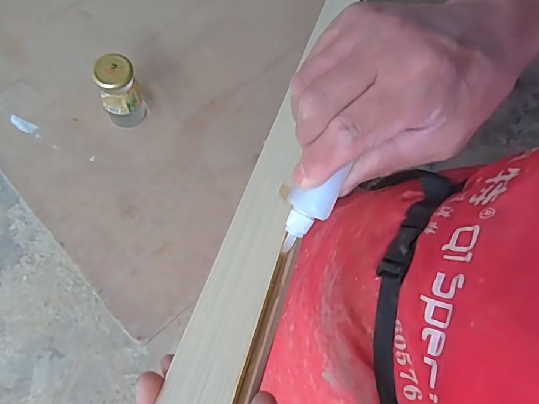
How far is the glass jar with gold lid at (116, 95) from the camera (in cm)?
67.1
